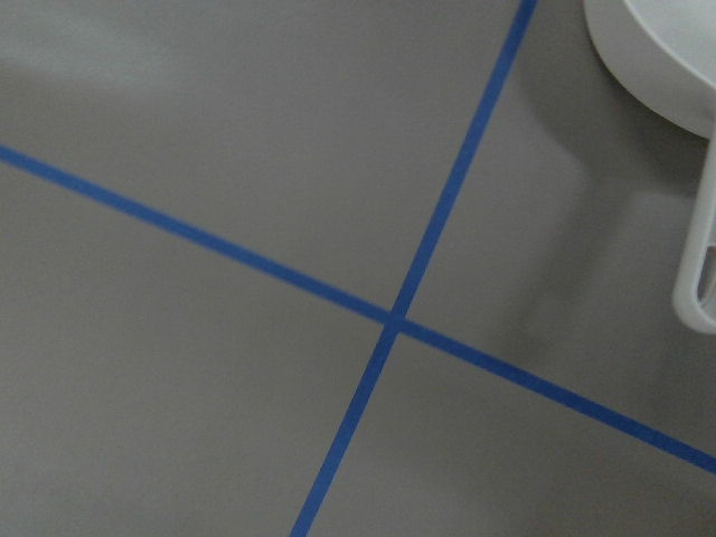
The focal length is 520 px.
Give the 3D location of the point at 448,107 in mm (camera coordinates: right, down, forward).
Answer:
(57, -104, 331)

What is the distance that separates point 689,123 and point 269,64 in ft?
0.830

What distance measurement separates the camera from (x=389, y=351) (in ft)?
1.082

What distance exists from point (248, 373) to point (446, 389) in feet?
0.412

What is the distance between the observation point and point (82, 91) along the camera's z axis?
0.329m

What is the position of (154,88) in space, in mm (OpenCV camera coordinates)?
(-129, -116, 329)

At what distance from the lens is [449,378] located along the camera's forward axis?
0.330 m

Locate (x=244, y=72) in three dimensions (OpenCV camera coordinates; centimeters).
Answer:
(-7.2, -12.6, 33.0)

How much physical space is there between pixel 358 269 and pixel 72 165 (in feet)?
0.631

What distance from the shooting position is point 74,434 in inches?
12.88

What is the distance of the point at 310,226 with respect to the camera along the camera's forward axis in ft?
1.082

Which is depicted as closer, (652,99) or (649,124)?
(652,99)

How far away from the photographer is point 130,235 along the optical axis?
12.92 inches

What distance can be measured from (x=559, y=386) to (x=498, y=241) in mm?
100

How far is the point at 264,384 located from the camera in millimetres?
329

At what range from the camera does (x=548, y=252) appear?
331 millimetres

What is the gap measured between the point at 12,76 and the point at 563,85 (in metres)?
0.350

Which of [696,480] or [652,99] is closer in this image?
[652,99]

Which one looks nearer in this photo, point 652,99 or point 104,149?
point 652,99

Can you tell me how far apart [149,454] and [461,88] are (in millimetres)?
304

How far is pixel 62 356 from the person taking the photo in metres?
0.327
